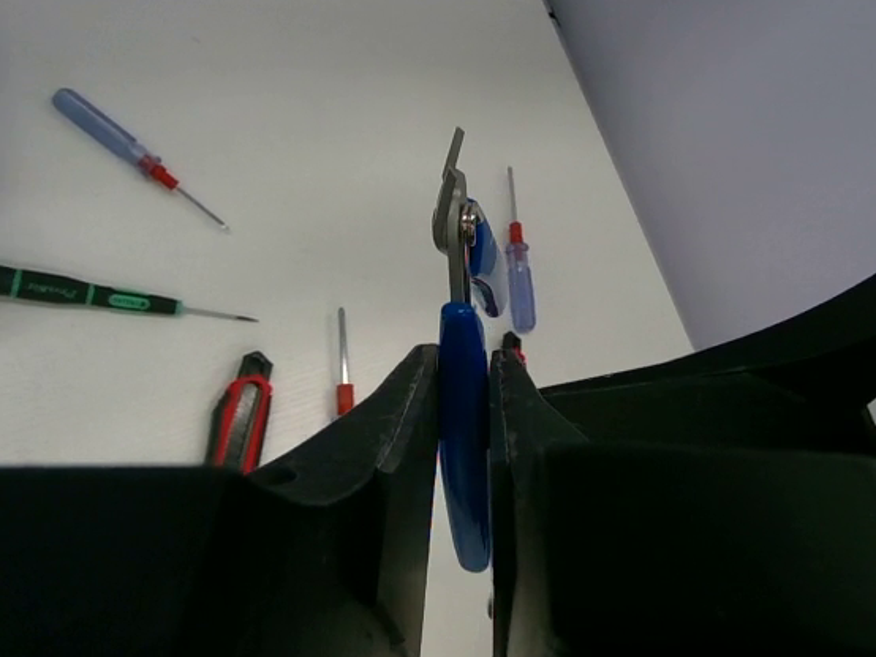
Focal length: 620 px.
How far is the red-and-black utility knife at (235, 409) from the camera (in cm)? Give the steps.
True size ≈ 2.9 cm
Endpoints: (217, 406), (267, 415)
Apparent size = sqrt((267 - 217)^2 + (415 - 406)^2) = 51 px
Distance from the camera = focal length * true size / apparent size = 620 * 2.9 / 51 = 35.3 cm
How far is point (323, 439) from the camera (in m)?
0.090
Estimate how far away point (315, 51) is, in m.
0.514
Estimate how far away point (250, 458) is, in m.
0.368
